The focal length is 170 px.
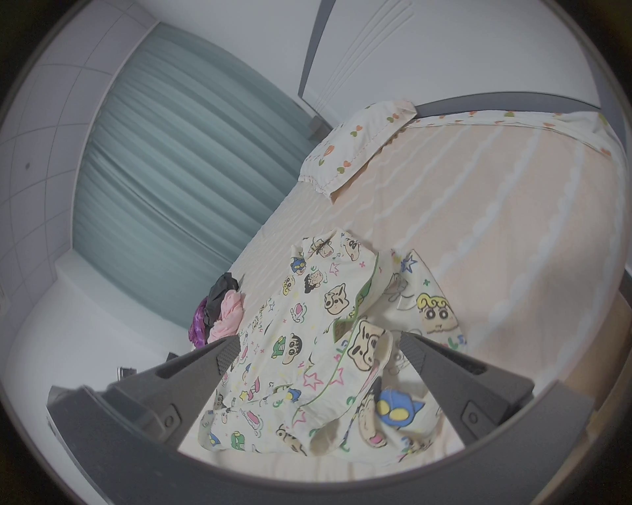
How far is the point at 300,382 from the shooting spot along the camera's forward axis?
0.179 metres

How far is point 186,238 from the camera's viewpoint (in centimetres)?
156.7

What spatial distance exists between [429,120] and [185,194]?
6.271 feet

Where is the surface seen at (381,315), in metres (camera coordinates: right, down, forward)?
(0.074, 0.071, 0.179)

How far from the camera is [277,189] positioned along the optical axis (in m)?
1.551

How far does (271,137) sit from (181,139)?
2.829 feet

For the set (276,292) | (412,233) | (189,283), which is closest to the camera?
(412,233)

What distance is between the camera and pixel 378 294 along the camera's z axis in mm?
172

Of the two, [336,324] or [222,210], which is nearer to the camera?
[336,324]

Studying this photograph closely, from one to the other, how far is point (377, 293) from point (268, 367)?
256mm

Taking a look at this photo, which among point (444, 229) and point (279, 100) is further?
point (279, 100)

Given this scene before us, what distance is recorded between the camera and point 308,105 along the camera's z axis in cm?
99.8

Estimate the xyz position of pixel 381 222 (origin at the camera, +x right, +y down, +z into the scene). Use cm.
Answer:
(11.3, -5.2, 28.2)

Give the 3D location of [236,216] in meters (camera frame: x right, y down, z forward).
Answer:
(-0.792, -0.359, 1.585)

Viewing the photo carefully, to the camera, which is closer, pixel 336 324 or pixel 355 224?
pixel 336 324

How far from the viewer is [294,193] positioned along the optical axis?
1.085 meters

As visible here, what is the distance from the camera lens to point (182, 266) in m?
1.694

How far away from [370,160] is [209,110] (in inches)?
62.49

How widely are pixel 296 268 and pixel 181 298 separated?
237.8 centimetres

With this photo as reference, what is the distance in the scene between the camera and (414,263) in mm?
185

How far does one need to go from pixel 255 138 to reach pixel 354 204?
1.427 m

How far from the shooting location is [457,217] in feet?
0.570

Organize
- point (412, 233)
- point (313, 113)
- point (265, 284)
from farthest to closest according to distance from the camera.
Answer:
point (313, 113) > point (265, 284) > point (412, 233)
